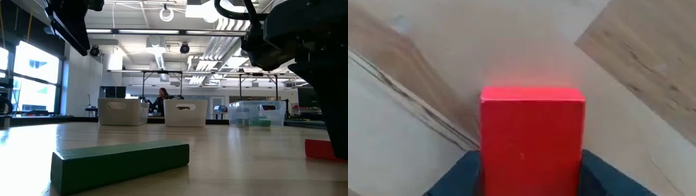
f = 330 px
Is the red block at 531,159 less than 0.072m out from the lens? (Y/N)
N
Less than 0.2m between the lens and the point at 612,81? (Y/N)
Y
Can you tell how far the point at 357,1 is from the camera? Measure in metres. Use a full sentence.
The depth at the point at 357,1 is 0.086m.
distance from camera to the point at 476,90? Measure in metres. Use a full sentence.
In this image, the depth of the point at 476,90 is roughly 0.096m.
Estimate the real-world distance between the red block at 531,159 and the point at 380,103. Measure in metres. Use a full sentence.
Taking depth into account, the red block at 531,159 and the point at 380,103 are 0.047m apart.
what is distance of the point at 677,26 to the camera
Measure in metres. Use a full sentence.
The estimated depth of the point at 677,26 from the camera is 0.094m.
i need the depth for the point at 348,70
Measure in metres. Use a full sentence.
The camera is separated from the point at 348,70 by 0.091m.
